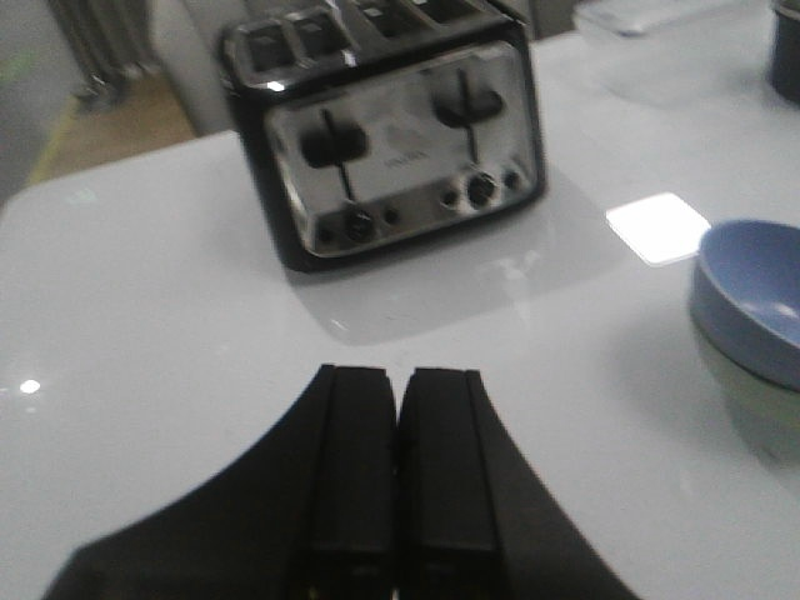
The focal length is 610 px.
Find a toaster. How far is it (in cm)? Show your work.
Pixel: (384, 113)
Edge pixels: (247, 153), (528, 61)
Span in the image = √((528 − 247)² + (153 − 61)²) = 296 px
True span ≈ 23.8 cm
Depth = focal length × true span / span in the image = 610 × 23.8 / 296 = 49.0 cm
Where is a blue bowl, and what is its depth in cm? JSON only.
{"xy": [745, 286], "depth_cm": 40.5}
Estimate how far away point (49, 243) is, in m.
0.71
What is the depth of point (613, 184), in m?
0.61
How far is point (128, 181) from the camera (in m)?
0.81
